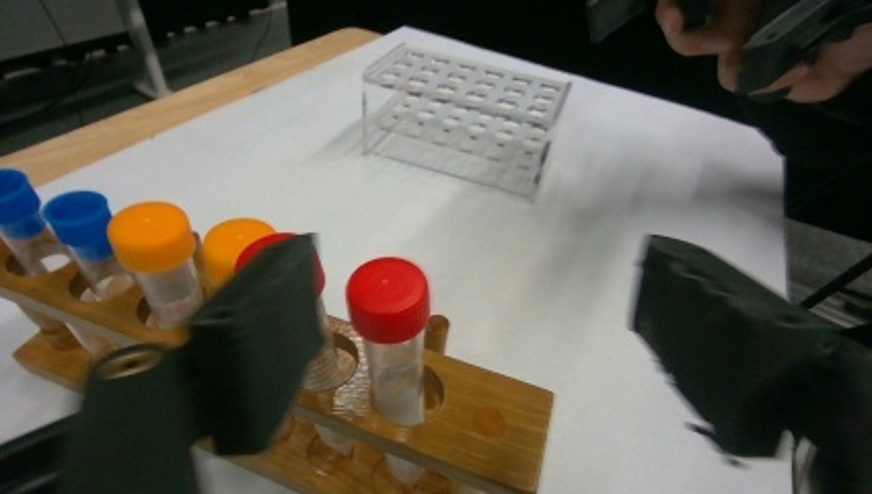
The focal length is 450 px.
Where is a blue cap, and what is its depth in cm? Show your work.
Position in the image: (77, 215)
Endpoints: (75, 192), (78, 247)
Size in the image = √((78 - 75)² + (247 - 192)²) = 55 px
True size ≈ 1.8 cm
Depth = focal length · true size / size in the image = 450 · 1.8 / 55 = 14.7 cm
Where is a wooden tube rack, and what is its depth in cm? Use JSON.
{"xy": [476, 445], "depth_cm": 13.0}
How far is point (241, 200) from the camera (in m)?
0.34
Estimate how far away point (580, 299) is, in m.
0.29
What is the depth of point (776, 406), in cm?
6.5
